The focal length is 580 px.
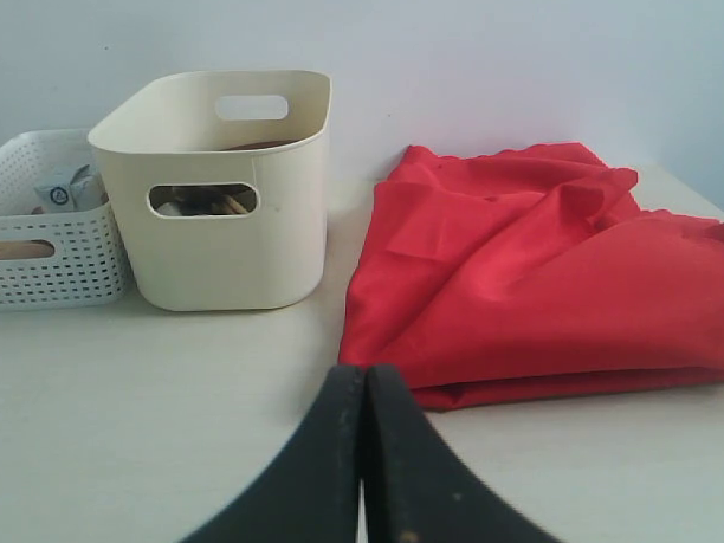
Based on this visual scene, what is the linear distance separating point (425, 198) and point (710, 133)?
429mm

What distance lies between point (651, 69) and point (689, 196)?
15.2cm

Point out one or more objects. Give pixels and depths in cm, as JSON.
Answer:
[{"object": "red cloth", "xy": [540, 280], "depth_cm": 40.3}, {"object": "white lattice basket", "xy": [43, 233], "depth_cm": 45.4}, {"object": "cream bin", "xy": [221, 199], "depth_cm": 49.1}]

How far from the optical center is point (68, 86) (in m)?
0.64

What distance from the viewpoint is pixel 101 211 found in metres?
0.45

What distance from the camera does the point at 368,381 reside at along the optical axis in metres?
0.11

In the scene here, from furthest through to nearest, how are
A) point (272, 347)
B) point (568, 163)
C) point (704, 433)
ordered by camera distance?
1. point (568, 163)
2. point (272, 347)
3. point (704, 433)

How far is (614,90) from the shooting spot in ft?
2.21

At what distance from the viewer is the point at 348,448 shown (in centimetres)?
8.6

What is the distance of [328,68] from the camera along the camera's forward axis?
642 millimetres

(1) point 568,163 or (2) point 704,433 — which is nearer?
(2) point 704,433

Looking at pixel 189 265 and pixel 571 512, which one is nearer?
pixel 571 512

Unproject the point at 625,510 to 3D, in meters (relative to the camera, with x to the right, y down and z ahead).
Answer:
(0.140, 0.127, 0.321)

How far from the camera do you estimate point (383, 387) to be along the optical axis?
0.10m

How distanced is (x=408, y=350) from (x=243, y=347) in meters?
0.14

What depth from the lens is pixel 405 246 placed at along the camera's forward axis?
1.593 feet

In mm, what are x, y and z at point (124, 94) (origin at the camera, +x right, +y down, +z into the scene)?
(-265, -198, 647)

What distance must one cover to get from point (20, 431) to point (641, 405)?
0.40 meters
